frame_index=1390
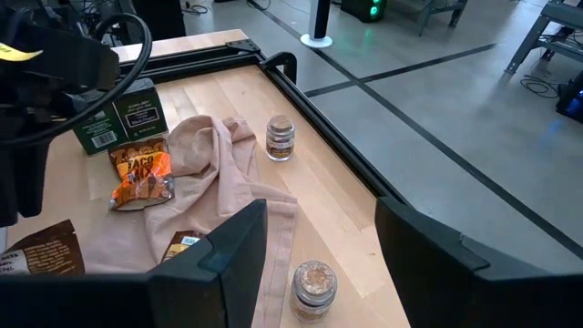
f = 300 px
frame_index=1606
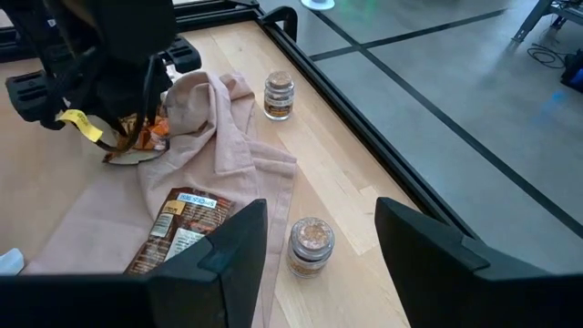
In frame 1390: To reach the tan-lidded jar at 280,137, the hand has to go left.
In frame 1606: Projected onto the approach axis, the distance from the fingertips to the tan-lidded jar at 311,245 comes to twelve centimetres.
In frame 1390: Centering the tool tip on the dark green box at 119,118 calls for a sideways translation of twenty-six centimetres left.
